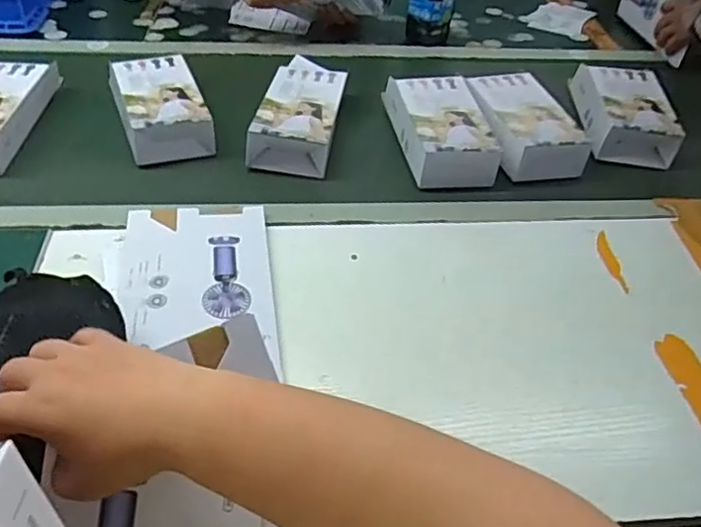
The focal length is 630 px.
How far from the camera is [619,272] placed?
65.1 centimetres

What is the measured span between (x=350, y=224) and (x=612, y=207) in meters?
0.30

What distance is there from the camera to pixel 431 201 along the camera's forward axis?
0.75 metres

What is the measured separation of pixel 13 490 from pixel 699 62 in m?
1.06

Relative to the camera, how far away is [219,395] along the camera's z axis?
34.3cm

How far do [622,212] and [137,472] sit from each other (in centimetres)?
58.4

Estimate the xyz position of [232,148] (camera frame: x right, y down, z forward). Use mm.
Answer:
(-149, -145, 790)

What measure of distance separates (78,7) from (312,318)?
0.82 m

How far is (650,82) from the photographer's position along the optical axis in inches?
33.24

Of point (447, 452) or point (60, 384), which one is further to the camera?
point (60, 384)

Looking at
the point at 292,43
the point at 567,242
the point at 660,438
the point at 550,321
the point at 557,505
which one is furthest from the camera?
the point at 292,43

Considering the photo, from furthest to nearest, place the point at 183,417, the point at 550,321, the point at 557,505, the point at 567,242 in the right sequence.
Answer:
1. the point at 567,242
2. the point at 550,321
3. the point at 183,417
4. the point at 557,505

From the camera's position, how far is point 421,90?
2.687ft

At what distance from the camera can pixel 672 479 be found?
1.634 feet

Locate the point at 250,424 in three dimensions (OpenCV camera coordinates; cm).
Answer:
(-5.3, 8.5, 33.2)

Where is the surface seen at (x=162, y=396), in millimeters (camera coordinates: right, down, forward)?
(-104, 74, 348)

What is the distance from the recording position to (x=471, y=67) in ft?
3.22

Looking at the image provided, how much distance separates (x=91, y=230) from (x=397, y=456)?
1.571ft

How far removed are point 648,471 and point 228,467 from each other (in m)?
0.35

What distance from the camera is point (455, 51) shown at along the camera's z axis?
1013 millimetres

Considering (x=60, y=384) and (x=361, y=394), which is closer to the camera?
(x=60, y=384)

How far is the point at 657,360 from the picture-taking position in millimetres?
580

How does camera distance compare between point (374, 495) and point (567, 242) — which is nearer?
point (374, 495)
